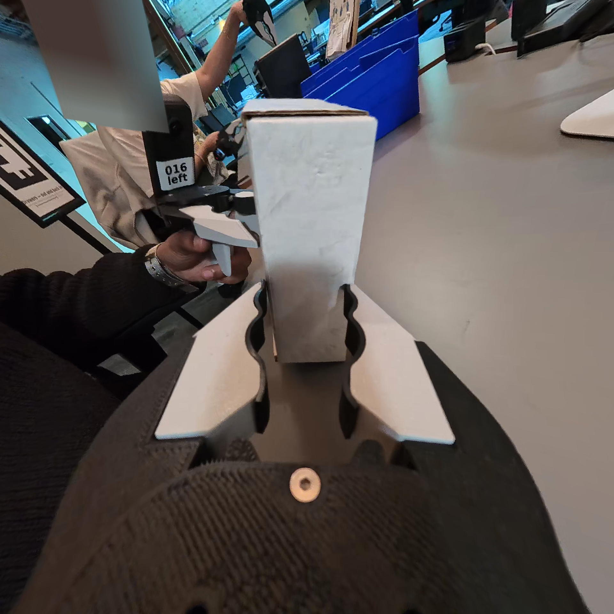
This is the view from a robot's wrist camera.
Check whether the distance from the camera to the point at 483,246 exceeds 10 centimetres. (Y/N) Y
